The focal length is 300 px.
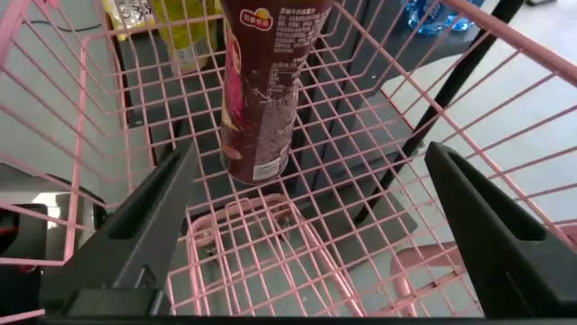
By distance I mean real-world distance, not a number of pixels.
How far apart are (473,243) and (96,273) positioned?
0.102 meters

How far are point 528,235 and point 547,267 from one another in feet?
0.044

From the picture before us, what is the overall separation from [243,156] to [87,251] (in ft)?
0.559

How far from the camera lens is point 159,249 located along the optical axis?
0.086 m

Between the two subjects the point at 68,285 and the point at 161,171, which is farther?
the point at 161,171

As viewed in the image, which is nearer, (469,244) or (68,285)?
(68,285)

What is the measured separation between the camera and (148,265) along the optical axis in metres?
0.079

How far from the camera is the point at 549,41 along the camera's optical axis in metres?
1.337

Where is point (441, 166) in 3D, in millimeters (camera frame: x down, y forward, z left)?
(2, 109, -57)

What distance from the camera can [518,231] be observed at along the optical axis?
81 mm

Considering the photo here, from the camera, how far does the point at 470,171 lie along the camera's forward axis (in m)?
0.099

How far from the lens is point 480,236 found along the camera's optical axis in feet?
0.280

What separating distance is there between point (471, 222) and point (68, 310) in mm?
105

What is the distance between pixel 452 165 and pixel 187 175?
0.096m

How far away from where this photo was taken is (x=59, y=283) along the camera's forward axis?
6.3 cm

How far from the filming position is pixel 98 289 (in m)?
0.062

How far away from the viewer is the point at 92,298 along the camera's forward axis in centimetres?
6.0

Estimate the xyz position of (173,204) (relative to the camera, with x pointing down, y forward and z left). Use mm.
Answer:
(14, 98, 38)

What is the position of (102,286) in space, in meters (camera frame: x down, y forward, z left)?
(0.027, 0.063, 0.040)

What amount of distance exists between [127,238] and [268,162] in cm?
16.5
